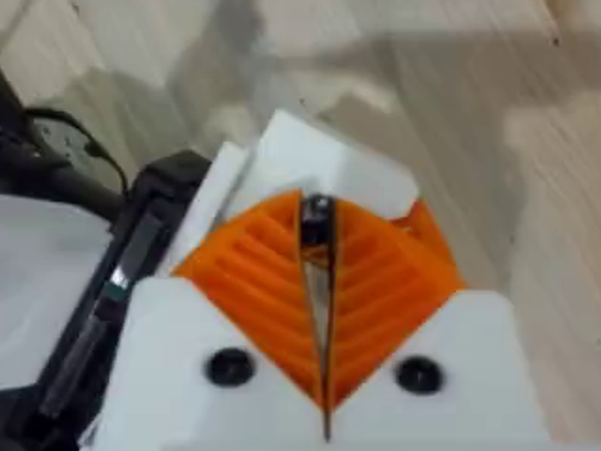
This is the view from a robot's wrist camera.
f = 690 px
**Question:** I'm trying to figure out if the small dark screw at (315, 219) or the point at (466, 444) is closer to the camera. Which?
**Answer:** the point at (466, 444)

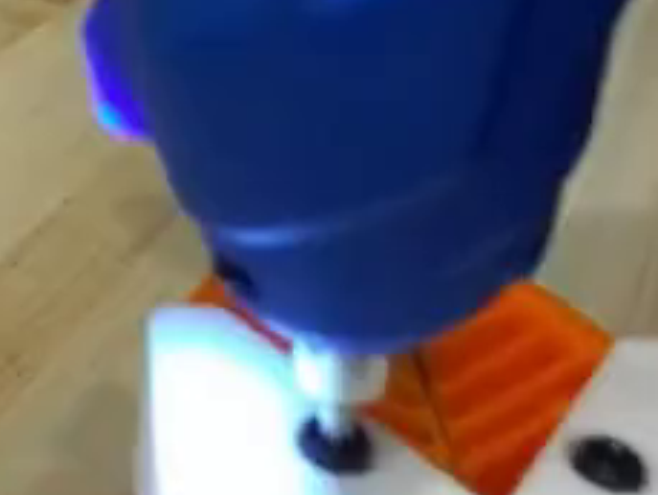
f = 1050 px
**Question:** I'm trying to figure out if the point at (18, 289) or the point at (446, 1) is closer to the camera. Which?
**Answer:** the point at (446, 1)

